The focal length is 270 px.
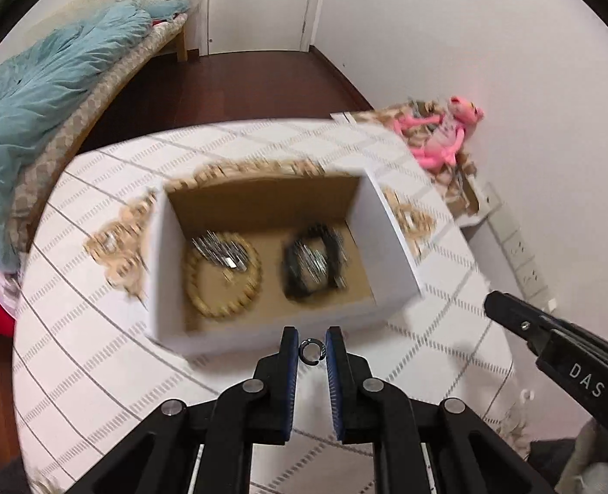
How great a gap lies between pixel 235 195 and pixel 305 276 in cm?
9.4

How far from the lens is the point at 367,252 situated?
241mm

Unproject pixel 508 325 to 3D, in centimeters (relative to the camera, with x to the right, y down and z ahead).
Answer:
(12.3, 4.5, 12.0)

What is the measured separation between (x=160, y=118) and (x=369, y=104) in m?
1.085

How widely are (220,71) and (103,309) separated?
1867mm

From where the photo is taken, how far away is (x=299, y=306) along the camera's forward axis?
223 millimetres

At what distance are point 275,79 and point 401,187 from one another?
60.92 inches

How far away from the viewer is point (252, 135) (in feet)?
1.139

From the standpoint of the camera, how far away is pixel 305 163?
32.6cm

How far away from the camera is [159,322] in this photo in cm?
14.2

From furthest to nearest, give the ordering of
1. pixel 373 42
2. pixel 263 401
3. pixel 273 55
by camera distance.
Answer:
pixel 273 55, pixel 373 42, pixel 263 401

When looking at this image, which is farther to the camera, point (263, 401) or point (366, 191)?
point (366, 191)

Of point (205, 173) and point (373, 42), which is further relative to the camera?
point (373, 42)

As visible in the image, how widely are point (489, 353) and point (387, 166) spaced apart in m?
0.276

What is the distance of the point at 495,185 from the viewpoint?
610mm

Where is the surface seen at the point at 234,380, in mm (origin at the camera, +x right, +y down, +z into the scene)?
(-55, 103, 183)

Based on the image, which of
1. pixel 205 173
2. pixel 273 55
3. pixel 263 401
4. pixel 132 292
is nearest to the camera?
pixel 263 401

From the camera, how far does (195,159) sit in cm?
31.0

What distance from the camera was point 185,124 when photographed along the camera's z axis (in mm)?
1085

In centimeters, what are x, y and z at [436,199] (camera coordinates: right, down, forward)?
(18.1, -6.8, 33.0)

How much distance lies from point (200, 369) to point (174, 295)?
2.45 inches

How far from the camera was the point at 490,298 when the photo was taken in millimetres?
138
